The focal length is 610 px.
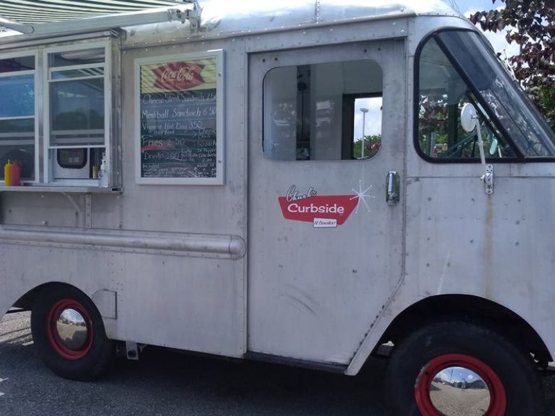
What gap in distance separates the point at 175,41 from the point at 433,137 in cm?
193

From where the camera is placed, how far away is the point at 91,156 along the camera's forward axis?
15.7 feet

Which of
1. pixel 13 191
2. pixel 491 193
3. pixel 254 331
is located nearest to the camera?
pixel 491 193

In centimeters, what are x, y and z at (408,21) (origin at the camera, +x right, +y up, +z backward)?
(79, 112, -367)

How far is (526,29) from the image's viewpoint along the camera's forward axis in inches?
254

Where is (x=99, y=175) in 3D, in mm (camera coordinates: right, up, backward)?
(-1365, 253, -4654)

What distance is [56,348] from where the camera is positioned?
16.5 ft

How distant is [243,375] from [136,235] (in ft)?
5.12

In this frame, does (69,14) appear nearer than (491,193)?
No

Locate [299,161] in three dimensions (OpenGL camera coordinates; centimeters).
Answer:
(14, 30, -395)

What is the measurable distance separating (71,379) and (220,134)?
243cm

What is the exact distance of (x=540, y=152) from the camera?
349cm

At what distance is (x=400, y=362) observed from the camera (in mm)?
3726

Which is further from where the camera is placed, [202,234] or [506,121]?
[202,234]

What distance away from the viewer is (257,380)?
5.01 metres

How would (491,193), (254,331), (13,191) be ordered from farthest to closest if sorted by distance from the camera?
(13,191) > (254,331) > (491,193)

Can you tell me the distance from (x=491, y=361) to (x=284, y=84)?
2.18m

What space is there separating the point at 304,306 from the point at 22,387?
252cm

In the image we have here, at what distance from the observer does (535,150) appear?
11.5ft

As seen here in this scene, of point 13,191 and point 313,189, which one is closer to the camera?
point 313,189

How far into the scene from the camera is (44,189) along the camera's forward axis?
456 cm

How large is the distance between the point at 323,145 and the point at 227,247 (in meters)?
0.99

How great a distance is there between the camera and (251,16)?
4.11 m
